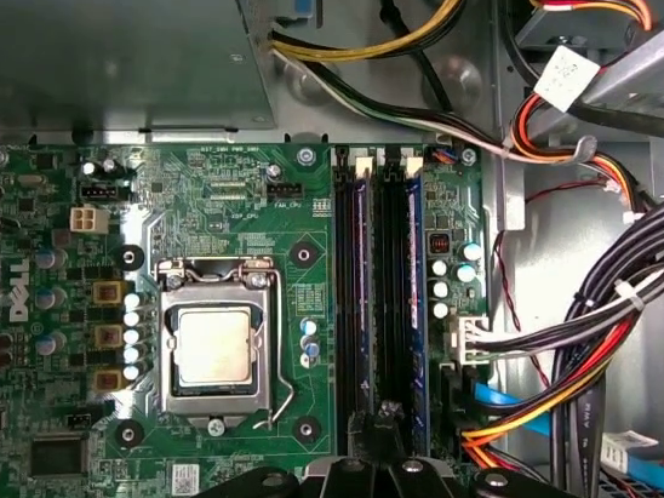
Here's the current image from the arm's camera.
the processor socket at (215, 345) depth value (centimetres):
20
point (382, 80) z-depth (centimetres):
23
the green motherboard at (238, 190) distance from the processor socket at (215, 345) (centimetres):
7
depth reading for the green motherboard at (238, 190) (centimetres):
21
